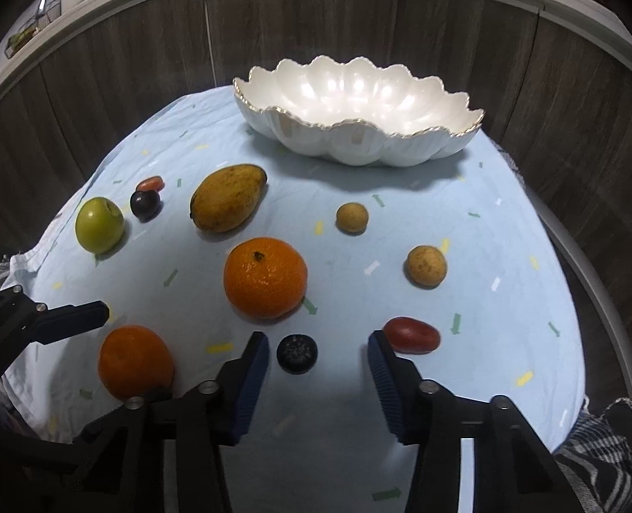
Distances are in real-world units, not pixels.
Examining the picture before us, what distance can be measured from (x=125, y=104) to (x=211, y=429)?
648 mm

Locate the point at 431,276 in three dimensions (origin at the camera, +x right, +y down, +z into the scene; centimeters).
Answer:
(7.2, 1.2, 15.0)

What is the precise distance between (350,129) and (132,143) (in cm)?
32.9

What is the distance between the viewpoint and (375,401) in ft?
0.387

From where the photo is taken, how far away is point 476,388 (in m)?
0.117

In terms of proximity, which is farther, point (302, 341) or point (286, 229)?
point (286, 229)

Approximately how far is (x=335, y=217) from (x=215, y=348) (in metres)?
0.128

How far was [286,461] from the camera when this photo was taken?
9.8cm

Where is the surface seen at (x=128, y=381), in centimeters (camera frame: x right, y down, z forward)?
(-9.3, 6.0, 9.2)

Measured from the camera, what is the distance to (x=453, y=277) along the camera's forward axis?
0.543 feet

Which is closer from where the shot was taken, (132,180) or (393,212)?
(393,212)

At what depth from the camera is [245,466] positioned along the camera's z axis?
0.313ft

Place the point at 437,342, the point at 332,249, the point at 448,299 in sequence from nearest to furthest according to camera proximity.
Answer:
1. the point at 437,342
2. the point at 448,299
3. the point at 332,249

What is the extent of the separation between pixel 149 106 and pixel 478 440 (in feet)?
2.271

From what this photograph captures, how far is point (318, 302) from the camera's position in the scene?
6.10 inches

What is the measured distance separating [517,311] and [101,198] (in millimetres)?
340

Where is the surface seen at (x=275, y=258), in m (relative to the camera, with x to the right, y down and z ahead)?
(-0.021, 0.001, 0.133)

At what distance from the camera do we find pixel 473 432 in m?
0.059

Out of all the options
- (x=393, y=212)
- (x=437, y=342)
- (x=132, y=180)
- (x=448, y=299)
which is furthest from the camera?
(x=132, y=180)

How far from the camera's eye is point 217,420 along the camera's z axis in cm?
6.4

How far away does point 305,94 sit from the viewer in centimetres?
33.2

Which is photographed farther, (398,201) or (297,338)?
(398,201)

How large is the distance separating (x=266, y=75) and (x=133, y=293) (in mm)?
311
